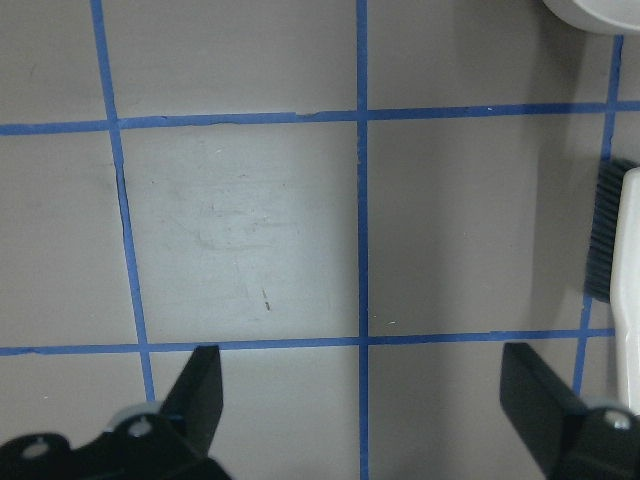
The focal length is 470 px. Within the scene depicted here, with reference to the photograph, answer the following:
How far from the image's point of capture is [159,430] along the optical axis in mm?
98

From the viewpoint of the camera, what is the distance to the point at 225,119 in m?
0.448

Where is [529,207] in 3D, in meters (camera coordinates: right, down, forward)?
(0.203, -0.032, 0.473)

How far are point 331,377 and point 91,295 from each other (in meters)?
0.271

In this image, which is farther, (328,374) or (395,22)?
(328,374)

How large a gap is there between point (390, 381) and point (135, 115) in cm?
38.2

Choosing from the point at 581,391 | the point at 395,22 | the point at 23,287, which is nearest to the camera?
the point at 395,22

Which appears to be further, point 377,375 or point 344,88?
point 377,375

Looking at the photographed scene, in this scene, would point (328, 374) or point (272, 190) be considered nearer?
point (272, 190)

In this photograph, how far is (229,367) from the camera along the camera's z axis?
51.4cm

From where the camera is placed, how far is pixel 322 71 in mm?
438

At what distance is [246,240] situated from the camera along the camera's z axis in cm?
47.8

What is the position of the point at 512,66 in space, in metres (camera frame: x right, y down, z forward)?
(0.173, -0.162, 0.439)

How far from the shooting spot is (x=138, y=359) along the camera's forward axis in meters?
0.511

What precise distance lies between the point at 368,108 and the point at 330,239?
134 mm

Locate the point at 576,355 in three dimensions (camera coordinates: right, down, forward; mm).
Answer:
(274, 129, 515)

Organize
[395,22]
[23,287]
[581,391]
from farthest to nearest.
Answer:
1. [581,391]
2. [23,287]
3. [395,22]

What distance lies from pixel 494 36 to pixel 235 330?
1.276 ft

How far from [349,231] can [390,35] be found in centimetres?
18.9

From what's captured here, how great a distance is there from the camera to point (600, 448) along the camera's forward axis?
98 millimetres

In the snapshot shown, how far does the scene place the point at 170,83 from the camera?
1.440 feet

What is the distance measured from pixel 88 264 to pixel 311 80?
29.4cm

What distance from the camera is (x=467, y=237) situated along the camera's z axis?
480mm
